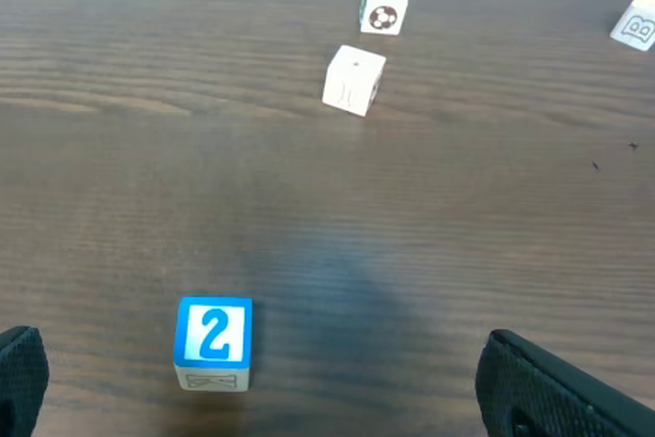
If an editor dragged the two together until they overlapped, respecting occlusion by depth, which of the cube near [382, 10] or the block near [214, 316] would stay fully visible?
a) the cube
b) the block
b
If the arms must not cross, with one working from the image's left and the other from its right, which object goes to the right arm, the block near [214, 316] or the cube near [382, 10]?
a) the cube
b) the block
a
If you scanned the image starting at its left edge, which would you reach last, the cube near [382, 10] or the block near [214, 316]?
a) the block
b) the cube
b
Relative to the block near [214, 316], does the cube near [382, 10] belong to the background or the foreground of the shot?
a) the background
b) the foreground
a
